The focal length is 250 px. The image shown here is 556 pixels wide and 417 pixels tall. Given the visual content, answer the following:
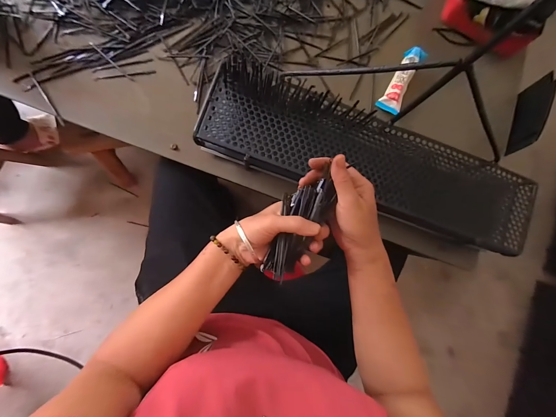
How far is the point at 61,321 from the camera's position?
924mm

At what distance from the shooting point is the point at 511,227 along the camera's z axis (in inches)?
18.15

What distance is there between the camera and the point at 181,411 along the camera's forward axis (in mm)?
205

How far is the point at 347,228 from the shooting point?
1.005ft

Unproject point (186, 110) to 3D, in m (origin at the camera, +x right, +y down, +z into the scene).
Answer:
(-0.178, -0.191, 0.488)

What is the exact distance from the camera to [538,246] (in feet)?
3.997

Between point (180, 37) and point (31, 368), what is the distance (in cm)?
125.0

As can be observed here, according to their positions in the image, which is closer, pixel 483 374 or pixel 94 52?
pixel 94 52

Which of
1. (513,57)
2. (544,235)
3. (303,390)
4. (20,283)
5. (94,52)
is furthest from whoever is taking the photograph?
(544,235)

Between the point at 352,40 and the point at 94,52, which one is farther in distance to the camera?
the point at 352,40

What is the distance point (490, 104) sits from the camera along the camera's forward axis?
24.48 inches

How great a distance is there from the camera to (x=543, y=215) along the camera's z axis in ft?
4.251

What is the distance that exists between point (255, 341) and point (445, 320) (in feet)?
3.732

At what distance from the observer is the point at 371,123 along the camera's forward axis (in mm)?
438

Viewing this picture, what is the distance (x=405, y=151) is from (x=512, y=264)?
117.9cm

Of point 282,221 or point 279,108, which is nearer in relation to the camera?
point 282,221

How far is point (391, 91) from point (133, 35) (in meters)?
0.515

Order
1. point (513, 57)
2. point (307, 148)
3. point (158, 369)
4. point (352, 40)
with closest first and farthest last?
point (158, 369)
point (307, 148)
point (352, 40)
point (513, 57)

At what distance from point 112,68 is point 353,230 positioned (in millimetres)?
522

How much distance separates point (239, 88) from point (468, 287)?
1321mm

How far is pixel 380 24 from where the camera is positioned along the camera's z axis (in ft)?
1.779

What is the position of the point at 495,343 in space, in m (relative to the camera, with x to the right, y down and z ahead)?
(0.980, 0.611, 1.134)

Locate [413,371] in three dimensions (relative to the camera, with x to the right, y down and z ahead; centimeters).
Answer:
(17.8, 21.3, 32.9)
